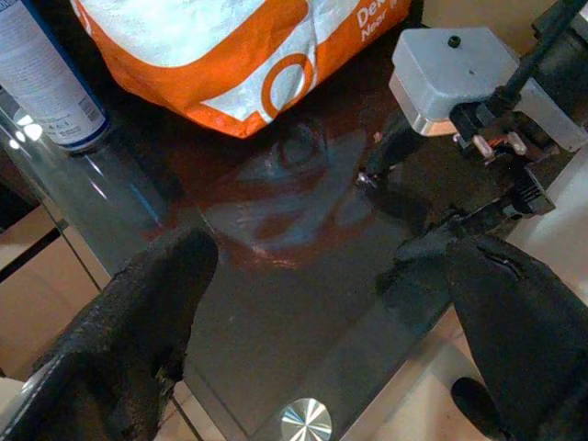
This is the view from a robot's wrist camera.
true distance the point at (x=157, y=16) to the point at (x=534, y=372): 29.4cm
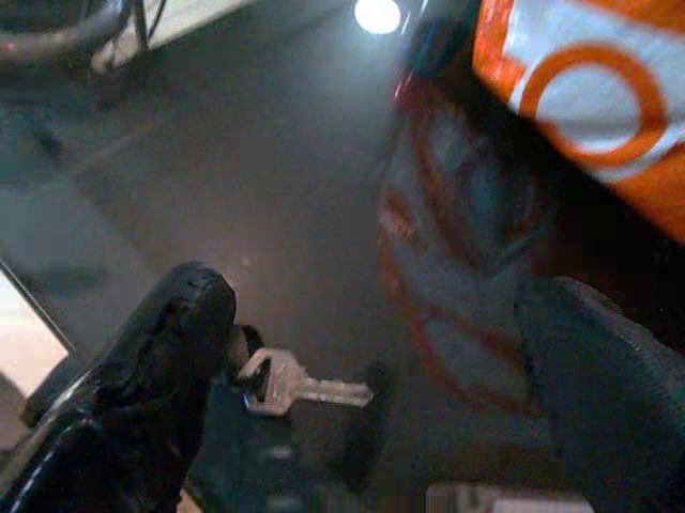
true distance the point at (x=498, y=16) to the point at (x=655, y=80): 7.9cm
